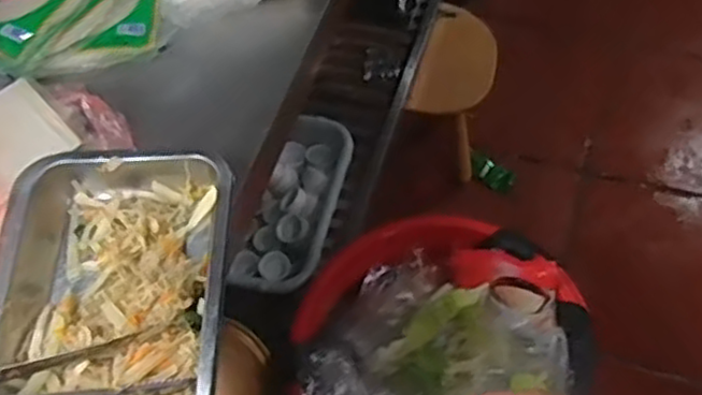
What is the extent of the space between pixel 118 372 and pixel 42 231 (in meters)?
0.166

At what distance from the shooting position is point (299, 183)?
4.173 ft

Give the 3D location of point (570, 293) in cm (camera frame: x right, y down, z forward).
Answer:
(31.4, 13.8, 104.1)

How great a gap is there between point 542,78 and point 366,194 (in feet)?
2.300

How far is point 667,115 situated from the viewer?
1703 millimetres

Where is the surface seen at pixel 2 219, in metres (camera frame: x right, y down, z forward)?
(-0.310, 0.020, 0.672)

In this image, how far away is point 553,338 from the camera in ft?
3.442

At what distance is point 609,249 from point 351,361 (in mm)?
776

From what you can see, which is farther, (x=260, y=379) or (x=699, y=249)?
(x=699, y=249)

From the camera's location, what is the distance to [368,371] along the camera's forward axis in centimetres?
105.2

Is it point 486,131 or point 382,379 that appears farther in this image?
point 486,131

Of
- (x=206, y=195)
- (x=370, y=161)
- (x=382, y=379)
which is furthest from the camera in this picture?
(x=370, y=161)

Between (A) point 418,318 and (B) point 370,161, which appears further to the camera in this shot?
(B) point 370,161

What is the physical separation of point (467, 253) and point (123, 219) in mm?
536

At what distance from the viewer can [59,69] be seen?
0.820m

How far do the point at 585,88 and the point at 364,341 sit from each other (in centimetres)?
101.2

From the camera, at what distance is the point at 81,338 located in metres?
0.624

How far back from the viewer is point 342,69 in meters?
1.479

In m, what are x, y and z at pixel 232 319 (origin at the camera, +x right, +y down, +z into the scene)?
(-0.176, 0.182, 1.109)

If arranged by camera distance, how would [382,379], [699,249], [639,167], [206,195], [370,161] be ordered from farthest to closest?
[639,167], [699,249], [370,161], [382,379], [206,195]

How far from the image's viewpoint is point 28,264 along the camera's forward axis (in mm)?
677

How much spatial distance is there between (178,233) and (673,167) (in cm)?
128.3

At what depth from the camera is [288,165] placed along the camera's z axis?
1.290m
